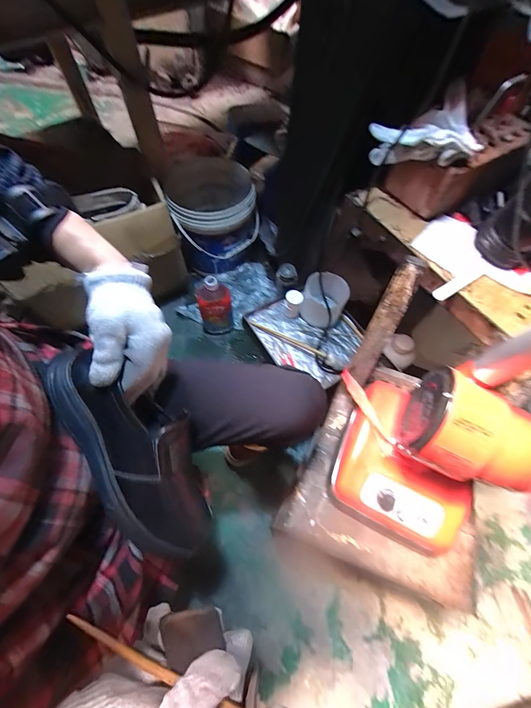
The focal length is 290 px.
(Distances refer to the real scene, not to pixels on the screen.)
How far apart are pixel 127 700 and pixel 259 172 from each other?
1411mm

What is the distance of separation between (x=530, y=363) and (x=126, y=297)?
0.42m

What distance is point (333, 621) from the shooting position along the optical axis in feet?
2.11

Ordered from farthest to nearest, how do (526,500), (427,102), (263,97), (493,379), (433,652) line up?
(263,97), (526,500), (433,652), (427,102), (493,379)

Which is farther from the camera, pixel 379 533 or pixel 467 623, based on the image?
pixel 467 623

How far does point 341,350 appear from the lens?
0.63 metres

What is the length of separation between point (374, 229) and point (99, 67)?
2163mm

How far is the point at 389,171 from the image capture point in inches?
19.71

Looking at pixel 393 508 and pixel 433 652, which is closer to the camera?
pixel 393 508

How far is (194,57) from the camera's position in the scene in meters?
1.54

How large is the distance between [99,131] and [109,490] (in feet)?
4.05

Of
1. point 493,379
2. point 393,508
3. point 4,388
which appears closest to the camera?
point 4,388

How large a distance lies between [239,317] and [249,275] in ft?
0.51

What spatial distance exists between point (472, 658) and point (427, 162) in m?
1.00

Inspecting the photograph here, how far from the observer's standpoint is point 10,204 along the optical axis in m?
0.27

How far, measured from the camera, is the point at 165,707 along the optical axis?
19.1 centimetres

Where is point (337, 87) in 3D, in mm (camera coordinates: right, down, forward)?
(152, -559, 607)

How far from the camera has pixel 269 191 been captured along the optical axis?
1185mm

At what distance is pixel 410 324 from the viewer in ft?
2.85

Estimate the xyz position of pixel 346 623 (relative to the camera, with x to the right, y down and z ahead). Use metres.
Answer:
(0.179, 0.594, 0.638)

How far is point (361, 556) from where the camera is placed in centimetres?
43.5

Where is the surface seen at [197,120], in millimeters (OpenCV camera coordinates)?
(-359, -1240, 1533)
